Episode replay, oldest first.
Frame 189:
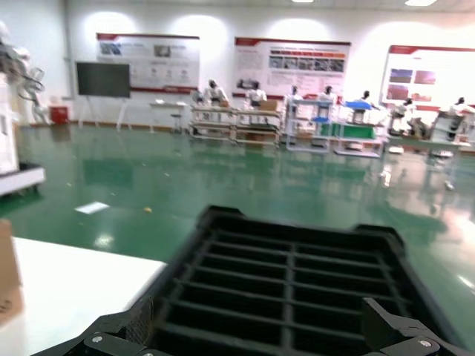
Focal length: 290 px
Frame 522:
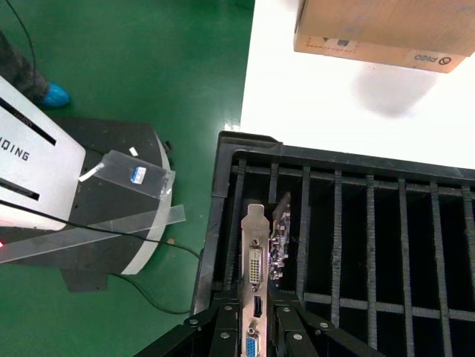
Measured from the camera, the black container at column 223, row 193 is 0.32 metres away.
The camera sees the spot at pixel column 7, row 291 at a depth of 1.10 metres.
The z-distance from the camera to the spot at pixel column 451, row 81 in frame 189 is 5.56 metres.
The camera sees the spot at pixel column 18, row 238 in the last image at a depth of 0.93 metres.
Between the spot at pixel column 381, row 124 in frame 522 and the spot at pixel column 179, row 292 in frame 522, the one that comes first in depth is the spot at pixel column 381, row 124 in frame 522.
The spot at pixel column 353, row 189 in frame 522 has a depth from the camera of 0.36 metres.
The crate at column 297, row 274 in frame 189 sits 0.43 metres from the camera.
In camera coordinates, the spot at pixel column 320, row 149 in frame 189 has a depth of 6.03 metres.
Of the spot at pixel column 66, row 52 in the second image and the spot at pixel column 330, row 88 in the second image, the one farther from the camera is the spot at pixel column 66, row 52 in the second image.
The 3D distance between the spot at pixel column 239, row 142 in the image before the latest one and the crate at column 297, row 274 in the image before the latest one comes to 6.02 metres.
